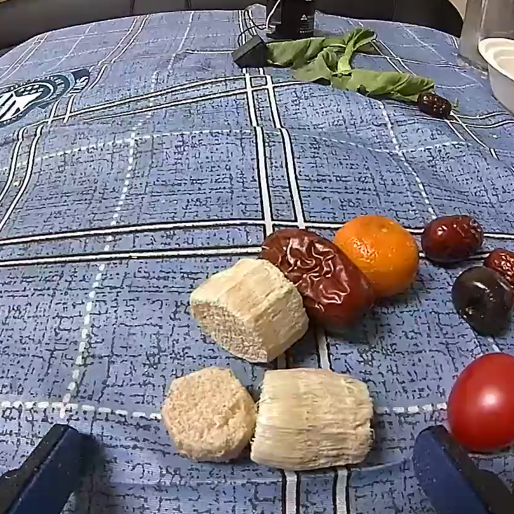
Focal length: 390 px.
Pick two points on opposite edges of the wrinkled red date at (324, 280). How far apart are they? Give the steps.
Physical size ~ 3.9 cm
Opposite edges: (284, 229), (356, 320)
Size in the image = sqrt((356 - 284)**2 + (320 - 229)**2) = 116 px
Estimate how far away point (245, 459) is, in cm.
10.8
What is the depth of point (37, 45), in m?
0.407
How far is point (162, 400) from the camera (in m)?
0.119
